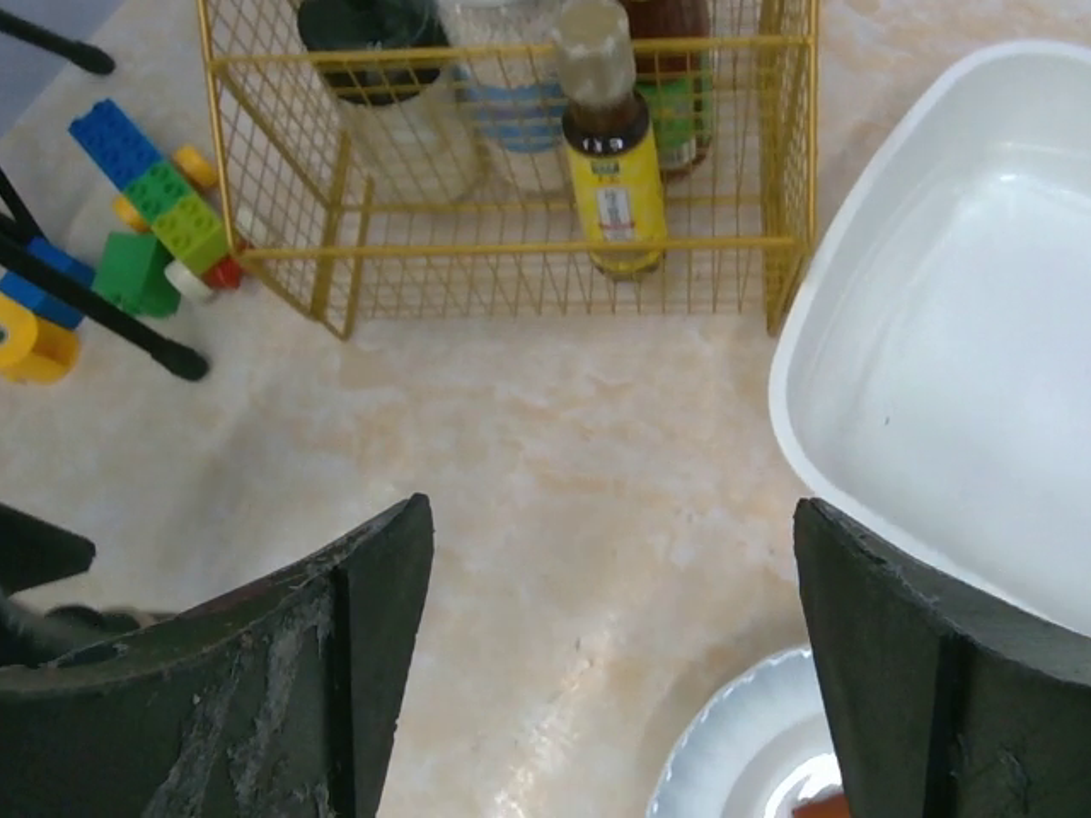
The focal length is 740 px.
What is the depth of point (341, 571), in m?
0.102
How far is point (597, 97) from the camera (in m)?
0.277
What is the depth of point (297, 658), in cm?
8.8
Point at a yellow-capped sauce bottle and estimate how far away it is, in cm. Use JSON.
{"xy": [612, 161], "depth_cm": 30.6}
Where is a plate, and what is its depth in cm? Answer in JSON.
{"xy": [754, 759], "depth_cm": 33.5}
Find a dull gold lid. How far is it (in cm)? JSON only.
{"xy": [597, 55], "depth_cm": 26.1}
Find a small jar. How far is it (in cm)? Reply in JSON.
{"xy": [411, 137], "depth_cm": 36.4}
